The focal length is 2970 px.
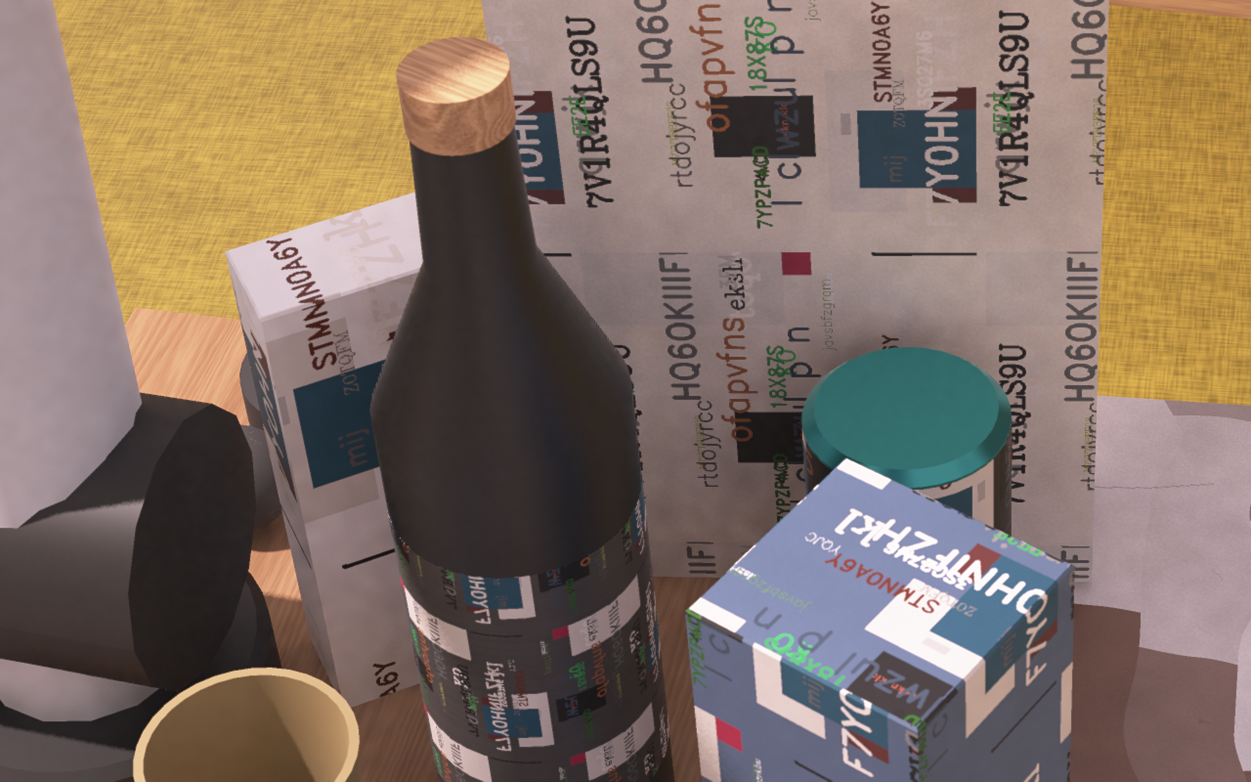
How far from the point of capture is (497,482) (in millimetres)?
827

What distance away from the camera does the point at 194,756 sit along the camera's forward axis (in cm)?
91.4

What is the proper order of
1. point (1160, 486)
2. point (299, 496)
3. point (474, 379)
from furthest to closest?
point (1160, 486), point (299, 496), point (474, 379)

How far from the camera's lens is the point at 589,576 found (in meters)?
0.860

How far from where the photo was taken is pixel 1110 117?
2264 mm

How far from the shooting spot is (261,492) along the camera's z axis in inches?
42.10

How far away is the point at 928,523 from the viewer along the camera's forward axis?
777 millimetres

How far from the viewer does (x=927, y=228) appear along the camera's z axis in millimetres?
941

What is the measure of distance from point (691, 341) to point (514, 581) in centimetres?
15.8

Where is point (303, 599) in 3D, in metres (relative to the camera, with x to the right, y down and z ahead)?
(-0.112, 0.073, 1.031)

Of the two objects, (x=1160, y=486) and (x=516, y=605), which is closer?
(x=516, y=605)

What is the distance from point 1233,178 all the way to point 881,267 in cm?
130.1

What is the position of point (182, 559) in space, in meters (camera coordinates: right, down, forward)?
(-0.142, 0.054, 0.948)

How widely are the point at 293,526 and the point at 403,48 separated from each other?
1460 millimetres

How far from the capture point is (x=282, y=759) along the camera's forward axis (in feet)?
3.042

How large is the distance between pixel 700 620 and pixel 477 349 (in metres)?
0.108

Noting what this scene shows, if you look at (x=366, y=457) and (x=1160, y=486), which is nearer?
(x=366, y=457)
